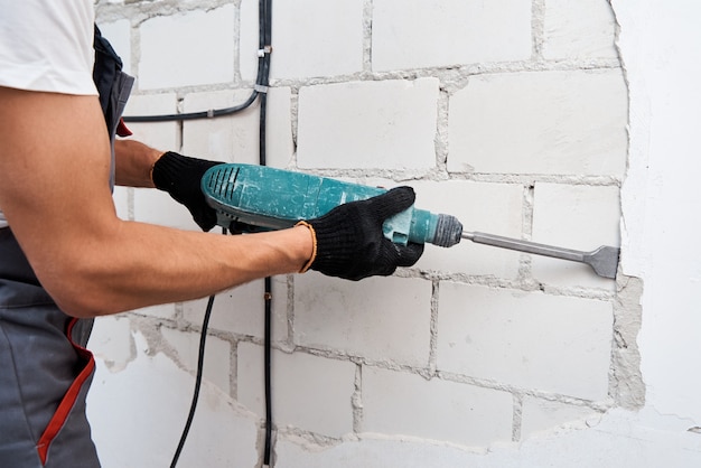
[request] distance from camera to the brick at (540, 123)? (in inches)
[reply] about 38.8in
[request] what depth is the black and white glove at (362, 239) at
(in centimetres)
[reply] about 88.4cm
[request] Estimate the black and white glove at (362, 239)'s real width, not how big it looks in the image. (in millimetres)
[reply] about 99mm
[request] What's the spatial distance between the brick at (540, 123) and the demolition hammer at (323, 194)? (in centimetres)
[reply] about 32.4cm
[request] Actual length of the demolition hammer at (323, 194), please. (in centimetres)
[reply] about 57.4cm
